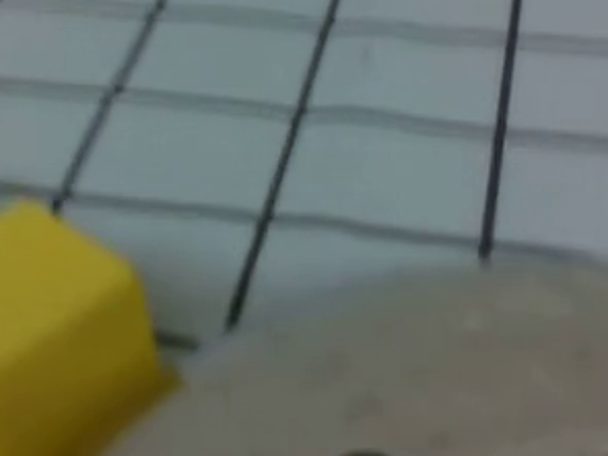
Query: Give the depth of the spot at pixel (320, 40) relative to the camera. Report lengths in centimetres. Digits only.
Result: 33.3
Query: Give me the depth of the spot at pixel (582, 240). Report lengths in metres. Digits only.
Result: 0.277
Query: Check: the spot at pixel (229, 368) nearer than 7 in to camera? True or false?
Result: False
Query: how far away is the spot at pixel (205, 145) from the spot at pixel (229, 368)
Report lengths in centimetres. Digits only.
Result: 8.2
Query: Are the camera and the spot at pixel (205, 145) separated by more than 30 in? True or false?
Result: False
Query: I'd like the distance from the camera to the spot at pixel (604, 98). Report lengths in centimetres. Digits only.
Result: 31.5
